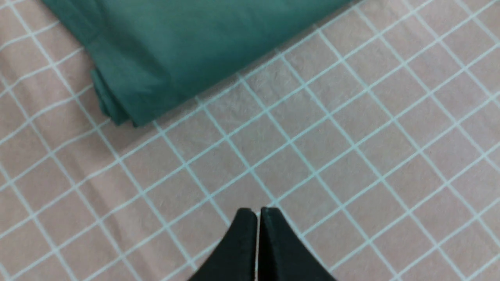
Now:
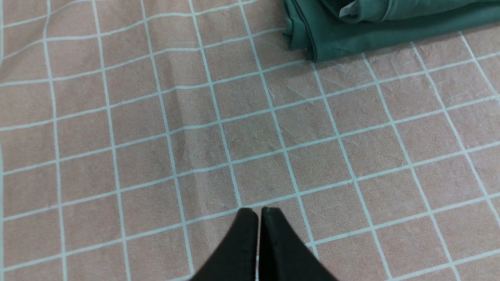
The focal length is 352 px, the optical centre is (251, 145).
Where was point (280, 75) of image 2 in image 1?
[181, 130]
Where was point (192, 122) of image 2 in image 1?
[116, 205]
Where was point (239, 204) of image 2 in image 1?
[185, 263]
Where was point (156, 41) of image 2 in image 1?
[50, 138]
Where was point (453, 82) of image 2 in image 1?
[329, 85]
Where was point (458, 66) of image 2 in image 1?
[330, 67]
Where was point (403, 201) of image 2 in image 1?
[317, 207]
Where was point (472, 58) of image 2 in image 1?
[340, 56]
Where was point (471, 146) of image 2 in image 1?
[358, 139]
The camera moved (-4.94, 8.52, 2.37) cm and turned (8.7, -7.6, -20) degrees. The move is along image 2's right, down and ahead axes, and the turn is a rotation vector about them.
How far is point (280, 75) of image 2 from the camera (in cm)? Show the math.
In image 1: (181, 130)
Lens distortion: small
Without the rotation = (181, 130) rotated by (-8.7, 7.6, 20) degrees = (228, 168)
Parallax in y = 168 - 75 = 93 px
Pixels from centre = 168 - 145 = 23 px
Depth = (focal length · move down - pixels from centre · move ahead) / parallax = (352 · 8.52 - 23 · 2.37) / 93 = (2999.04 - 54.51) / 93 = 2944.53 / 93 = 31.7 cm
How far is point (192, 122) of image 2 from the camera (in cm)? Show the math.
In image 1: (116, 205)
Lens distortion: small
Without the rotation = (116, 205) rotated by (-8.7, 7.6, 20) degrees = (143, 215)
Parallax in y = 215 - 122 = 93 px
Pixels from centre = 215 - 145 = 70 px
Depth = (focal length · move down - pixels from centre · move ahead) / parallax = (352 · 8.52 - 70 · 2.37) / 93 = (2999.04 - 165.9) / 93 = 2833.14 / 93 = 30.5 cm
